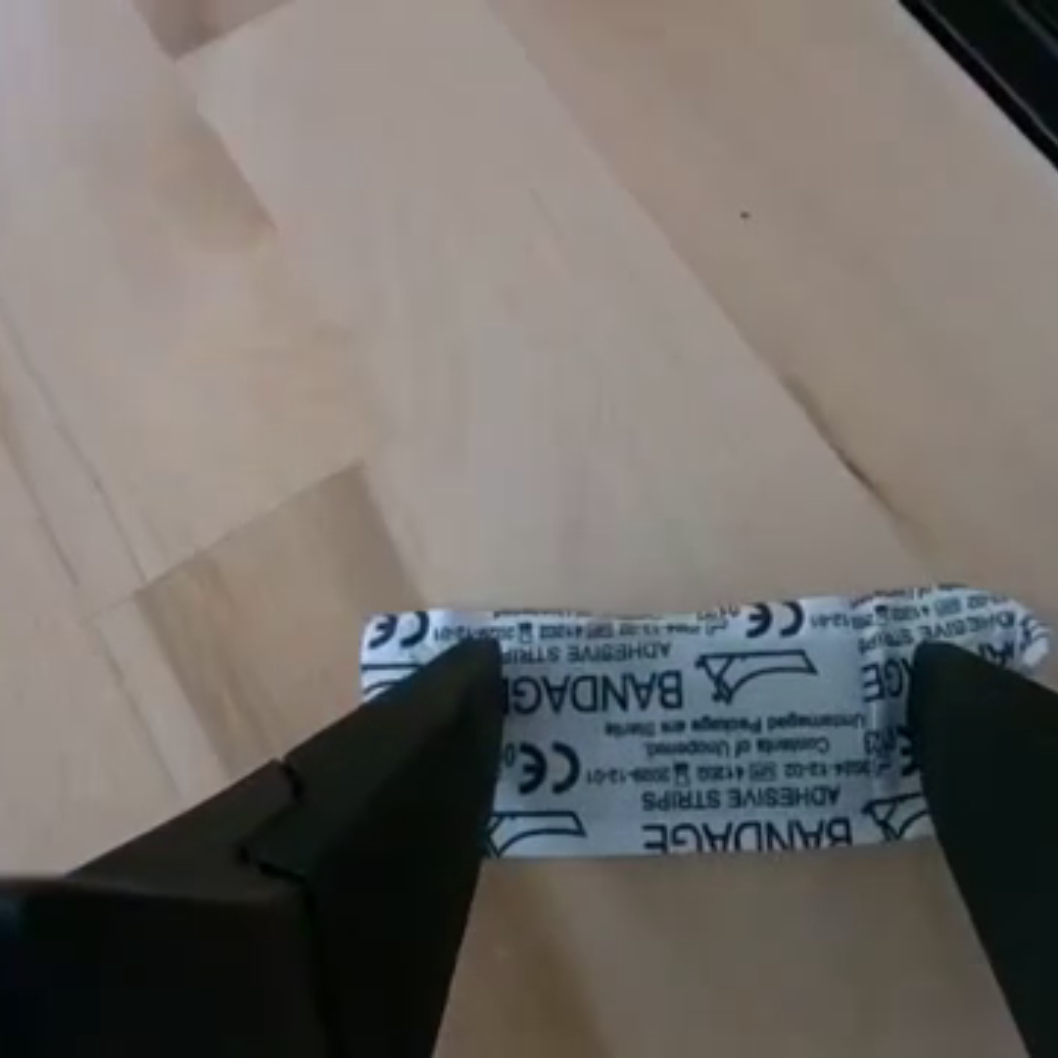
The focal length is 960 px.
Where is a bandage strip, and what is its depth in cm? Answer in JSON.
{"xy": [692, 721], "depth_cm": 9.0}
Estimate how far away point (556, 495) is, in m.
0.099
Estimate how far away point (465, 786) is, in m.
0.080
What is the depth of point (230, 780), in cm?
9.2
